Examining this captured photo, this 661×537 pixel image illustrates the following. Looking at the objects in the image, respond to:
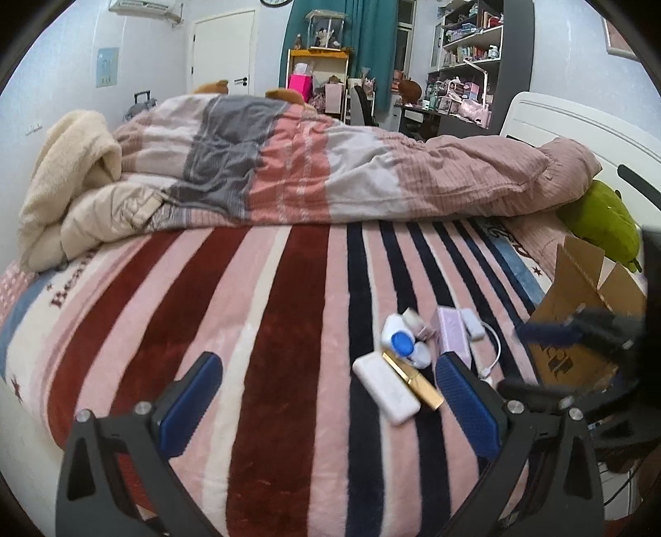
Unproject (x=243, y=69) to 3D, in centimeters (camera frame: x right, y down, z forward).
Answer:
(-99.1, -242.9, 204.4)

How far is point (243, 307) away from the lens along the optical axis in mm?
310

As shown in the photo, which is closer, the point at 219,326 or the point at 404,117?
the point at 219,326

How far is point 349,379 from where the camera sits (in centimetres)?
25.2

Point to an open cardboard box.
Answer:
(568,293)

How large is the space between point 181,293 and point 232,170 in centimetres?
28.7

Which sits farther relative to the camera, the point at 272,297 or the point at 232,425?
the point at 272,297

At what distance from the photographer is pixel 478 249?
501 millimetres

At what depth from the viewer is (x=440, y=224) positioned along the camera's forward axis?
57.4cm

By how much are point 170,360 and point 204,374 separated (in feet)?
0.66

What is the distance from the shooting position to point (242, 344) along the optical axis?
268 mm

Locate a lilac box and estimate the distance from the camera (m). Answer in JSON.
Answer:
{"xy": [451, 330], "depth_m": 0.284}

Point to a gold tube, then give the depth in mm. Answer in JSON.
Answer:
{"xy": [413, 380], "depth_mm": 246}

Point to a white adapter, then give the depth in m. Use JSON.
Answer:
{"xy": [472, 323], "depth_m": 0.315}

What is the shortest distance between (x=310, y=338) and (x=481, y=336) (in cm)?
23.5

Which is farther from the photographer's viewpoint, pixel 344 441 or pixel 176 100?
pixel 176 100

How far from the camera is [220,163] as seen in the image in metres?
0.47

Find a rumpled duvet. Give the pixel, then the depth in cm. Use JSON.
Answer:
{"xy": [330, 165], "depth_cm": 48.4}

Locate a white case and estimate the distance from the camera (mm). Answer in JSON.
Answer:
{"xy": [386, 394], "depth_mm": 229}

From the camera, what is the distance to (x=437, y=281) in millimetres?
398

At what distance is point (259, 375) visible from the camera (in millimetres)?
241

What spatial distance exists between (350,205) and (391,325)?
0.899 ft

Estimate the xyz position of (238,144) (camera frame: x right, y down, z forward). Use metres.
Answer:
(-0.209, -0.308, 0.493)
